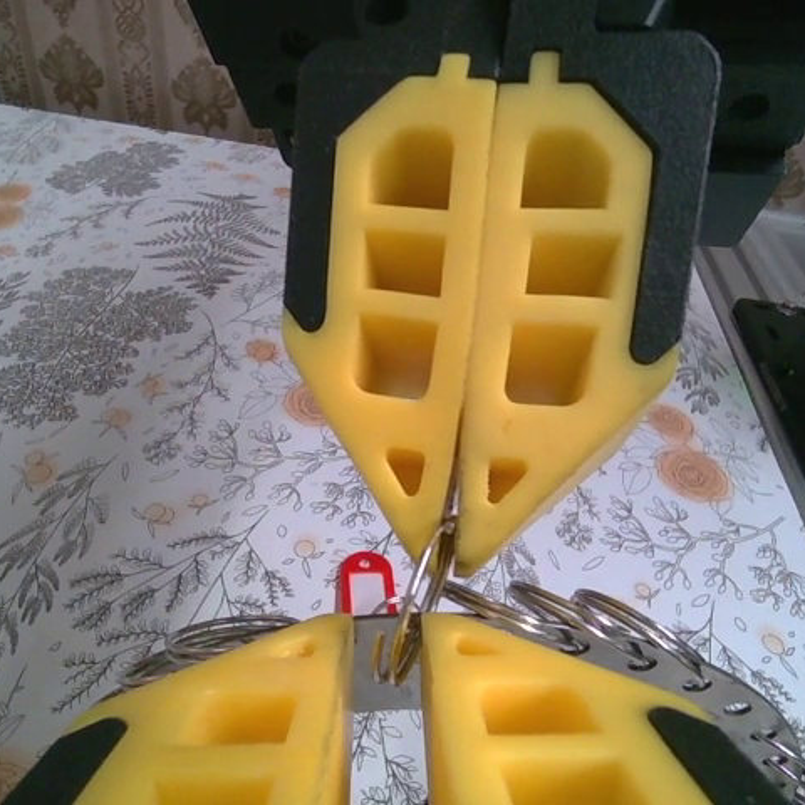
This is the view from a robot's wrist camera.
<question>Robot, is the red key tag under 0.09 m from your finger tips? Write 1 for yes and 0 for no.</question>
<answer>0</answer>
